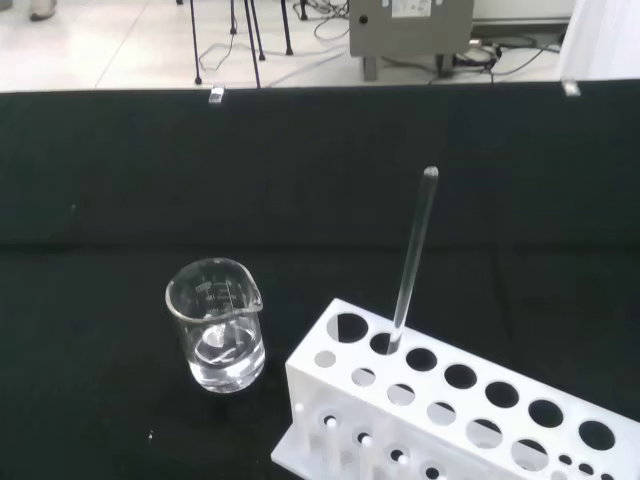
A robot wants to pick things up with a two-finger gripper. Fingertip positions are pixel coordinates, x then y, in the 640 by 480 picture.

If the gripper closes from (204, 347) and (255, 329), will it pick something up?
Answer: No

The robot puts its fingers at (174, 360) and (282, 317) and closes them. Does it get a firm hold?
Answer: Yes

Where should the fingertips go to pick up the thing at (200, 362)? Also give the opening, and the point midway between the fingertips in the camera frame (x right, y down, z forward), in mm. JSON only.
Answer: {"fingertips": [[159, 326], [270, 297]], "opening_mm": 90, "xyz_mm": [-86, 57, 493]}

